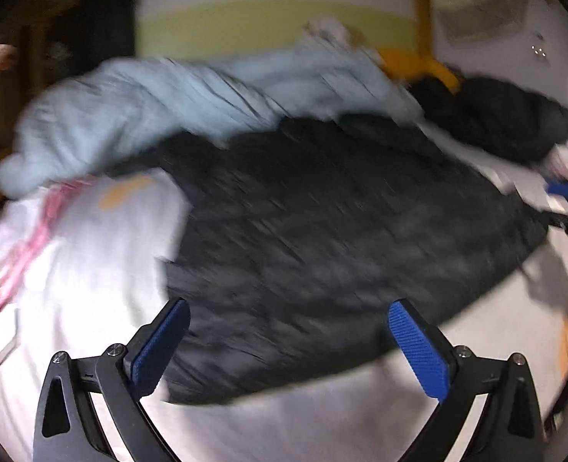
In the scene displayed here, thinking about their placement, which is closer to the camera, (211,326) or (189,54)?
(211,326)

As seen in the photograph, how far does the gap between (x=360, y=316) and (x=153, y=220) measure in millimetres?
323

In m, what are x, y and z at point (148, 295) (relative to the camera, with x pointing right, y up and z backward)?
(-0.149, -0.070, -0.221)

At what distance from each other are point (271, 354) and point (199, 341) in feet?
0.20

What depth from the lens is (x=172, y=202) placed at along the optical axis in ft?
1.22

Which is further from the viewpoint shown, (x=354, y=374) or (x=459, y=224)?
(x=459, y=224)

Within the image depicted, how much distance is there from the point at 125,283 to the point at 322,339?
0.23 m

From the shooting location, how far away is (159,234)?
12.03 inches

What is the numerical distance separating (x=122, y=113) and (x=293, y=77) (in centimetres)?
51.7

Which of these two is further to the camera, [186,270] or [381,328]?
[186,270]

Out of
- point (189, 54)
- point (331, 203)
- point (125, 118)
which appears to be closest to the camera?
point (331, 203)

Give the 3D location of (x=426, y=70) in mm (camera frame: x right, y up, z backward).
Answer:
(682, 775, -782)

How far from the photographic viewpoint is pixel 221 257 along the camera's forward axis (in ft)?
0.81

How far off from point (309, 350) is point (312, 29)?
1.08 metres

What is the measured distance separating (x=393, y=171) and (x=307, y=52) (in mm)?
521

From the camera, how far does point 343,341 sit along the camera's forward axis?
6.59 inches

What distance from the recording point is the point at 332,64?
1.985 ft

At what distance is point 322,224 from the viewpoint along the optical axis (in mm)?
271

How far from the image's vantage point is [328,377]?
0.15 metres

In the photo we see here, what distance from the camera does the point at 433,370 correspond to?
0.198 feet

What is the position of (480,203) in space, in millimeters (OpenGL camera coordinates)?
(310, 43, -275)

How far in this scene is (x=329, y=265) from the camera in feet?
0.74

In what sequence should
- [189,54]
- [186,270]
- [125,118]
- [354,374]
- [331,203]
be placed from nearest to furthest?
[354,374]
[186,270]
[331,203]
[125,118]
[189,54]
